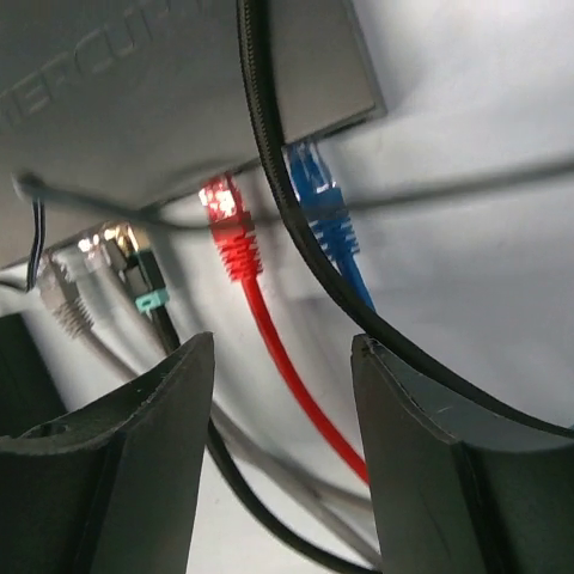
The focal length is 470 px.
The flat black switch at (160,96) sits 0.148 meters from the camera.
Counting only the direction the gripper points, the grey plug at (66,298) is ahead of the jaw tips by 0.033 meters.
The horizontal offset in the image from the tool tip to the red plug at (231,230) is 0.017 meters left.
The Euclidean distance from the gripper fingertips to the blue plug at (319,206) is 0.045 meters.
In this image, the flat black switch at (160,96) sits on the gripper's left.
